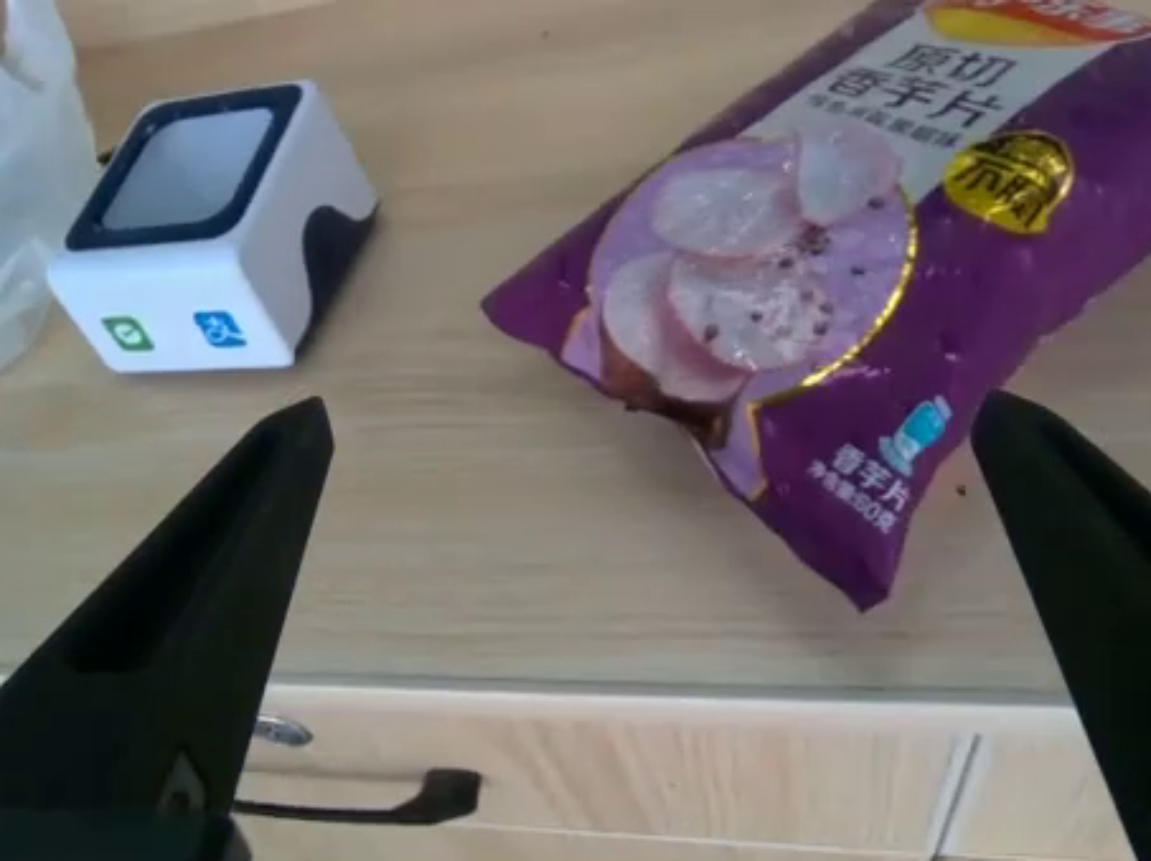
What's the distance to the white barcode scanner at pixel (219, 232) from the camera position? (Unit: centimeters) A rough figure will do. Roughly 30 cm
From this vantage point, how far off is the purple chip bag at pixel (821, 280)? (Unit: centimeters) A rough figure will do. Roughly 22 cm
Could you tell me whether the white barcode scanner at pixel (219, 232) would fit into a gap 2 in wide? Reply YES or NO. NO
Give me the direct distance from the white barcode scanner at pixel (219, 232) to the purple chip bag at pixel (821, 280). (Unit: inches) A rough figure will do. Roughly 9 in
